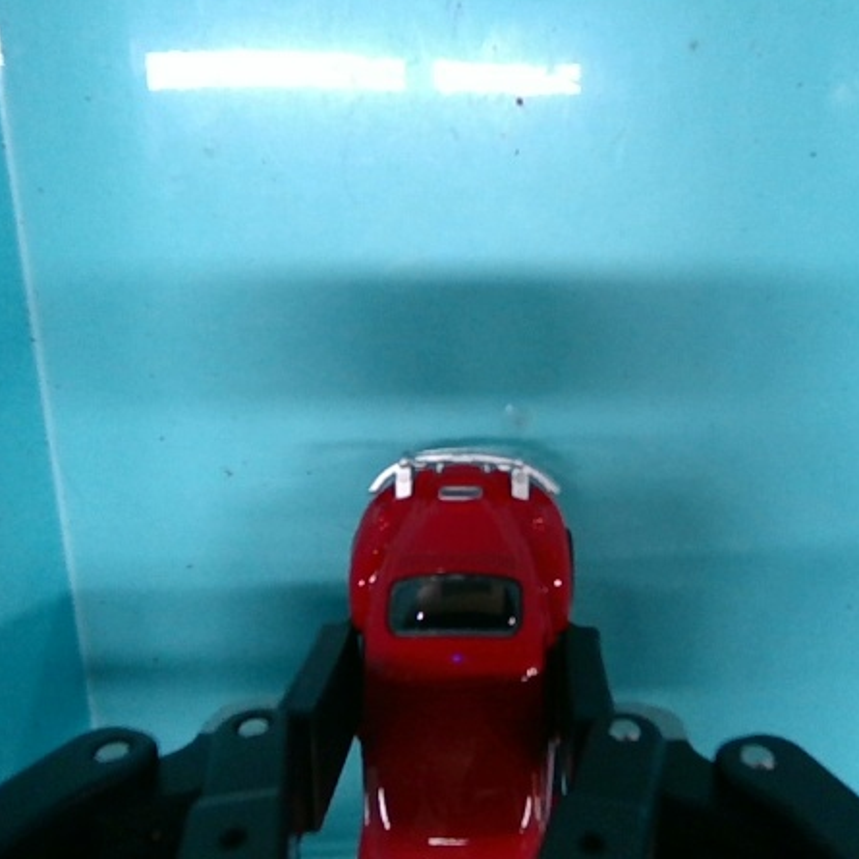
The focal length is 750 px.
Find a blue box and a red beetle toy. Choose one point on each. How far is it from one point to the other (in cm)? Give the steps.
Blue box: pixel (508, 222), depth ≈ 16.8 cm
Red beetle toy: pixel (458, 580), depth ≈ 14.0 cm
Difference across the image ≈ 7.4 cm
Depth difference = 16.8 - 14.0 = 2.8 cm
Distance = √(difference across the image² + depth difference²) = √(7.4² + 2.8²) = 7.9 cm
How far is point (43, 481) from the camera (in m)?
0.172
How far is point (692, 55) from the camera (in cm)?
16.2
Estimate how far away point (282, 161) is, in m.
0.161
